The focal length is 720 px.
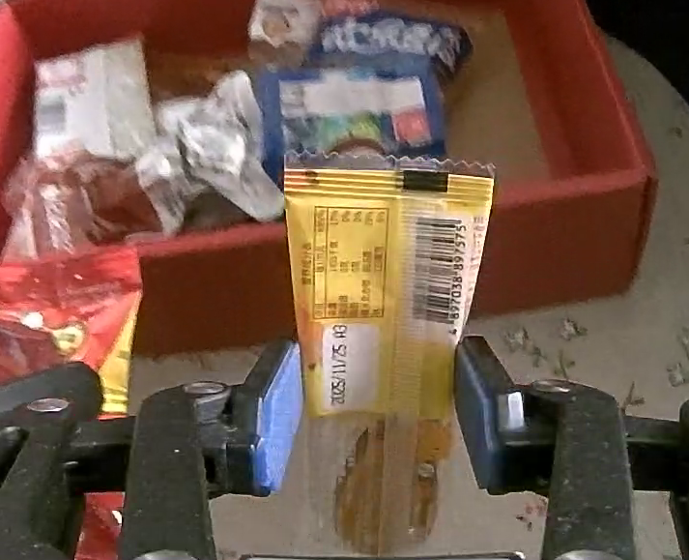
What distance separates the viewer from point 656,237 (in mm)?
258

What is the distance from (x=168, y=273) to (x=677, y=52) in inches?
8.74

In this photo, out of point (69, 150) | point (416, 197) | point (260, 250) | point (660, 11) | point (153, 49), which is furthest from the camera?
point (153, 49)

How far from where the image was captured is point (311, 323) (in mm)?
145

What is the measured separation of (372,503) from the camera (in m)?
0.16

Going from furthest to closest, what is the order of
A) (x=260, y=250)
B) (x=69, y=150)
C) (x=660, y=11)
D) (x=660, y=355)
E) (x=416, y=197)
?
(x=69, y=150) → (x=660, y=11) → (x=660, y=355) → (x=260, y=250) → (x=416, y=197)

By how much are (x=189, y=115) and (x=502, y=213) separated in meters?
0.15

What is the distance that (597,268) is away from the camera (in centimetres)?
23.3

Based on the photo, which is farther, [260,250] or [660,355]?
[660,355]

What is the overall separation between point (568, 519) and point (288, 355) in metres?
0.07

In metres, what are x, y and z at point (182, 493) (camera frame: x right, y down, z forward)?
(-0.017, 0.023, 0.074)

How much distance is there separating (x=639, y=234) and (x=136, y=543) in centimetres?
19.4

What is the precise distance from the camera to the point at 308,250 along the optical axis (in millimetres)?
141

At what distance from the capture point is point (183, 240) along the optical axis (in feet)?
0.71

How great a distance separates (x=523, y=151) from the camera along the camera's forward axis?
291 millimetres

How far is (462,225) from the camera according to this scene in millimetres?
138

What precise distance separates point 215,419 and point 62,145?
23.7 centimetres

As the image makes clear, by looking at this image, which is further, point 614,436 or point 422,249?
point 422,249

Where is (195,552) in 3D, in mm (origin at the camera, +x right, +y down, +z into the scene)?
(-14, 26, 65)

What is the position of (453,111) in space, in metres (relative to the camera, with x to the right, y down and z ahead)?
(0.048, -0.073, 0.308)

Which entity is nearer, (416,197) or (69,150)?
(416,197)

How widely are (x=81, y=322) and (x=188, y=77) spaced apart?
199 mm

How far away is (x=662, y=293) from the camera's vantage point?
0.25m
